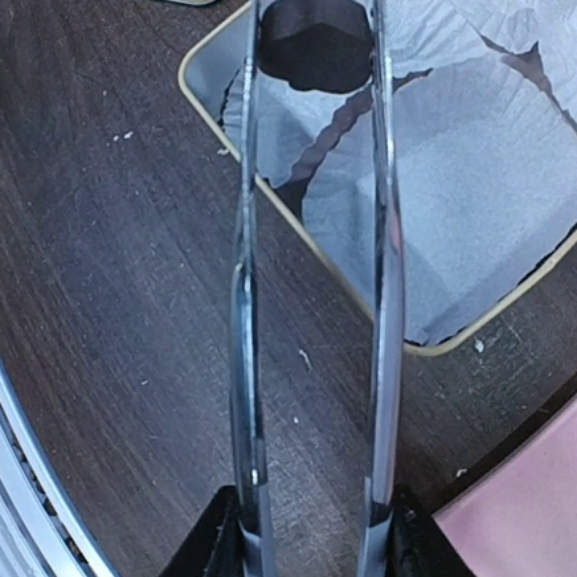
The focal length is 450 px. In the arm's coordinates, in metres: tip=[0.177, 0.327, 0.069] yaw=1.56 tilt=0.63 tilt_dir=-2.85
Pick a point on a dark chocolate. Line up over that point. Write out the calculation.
Dark chocolate: at (315, 40)
Spot straight below the gripper: (351, 450)
Error right in the image ≈ 0.007 m, ignoring height (the point only appears left of the landing spot because of the viewpoint)
Error up in the image ≈ 0.104 m
Image right, in the arm's axes = (cos(yaw), sin(yaw)) = (cos(1.56), sin(1.56)) = (0.011, 1.000)
Image up, in the arm's axes = (-sin(yaw), cos(yaw)) = (-1.000, 0.011)
Move = error right × image right + error up × image up = 0.007 × (0.011, 1.000) + 0.104 × (-1.000, 0.011) = (-0.104, 0.008) m
New position = tip + move = (0.177, 0.327) + (-0.104, 0.008) = (0.073, 0.335) m
Length of the move = √((-0.104)² + 0.008²) = 0.104 m
Lined up before the move (within 0.02 m)? 0.104 ≥ 0.02, so no
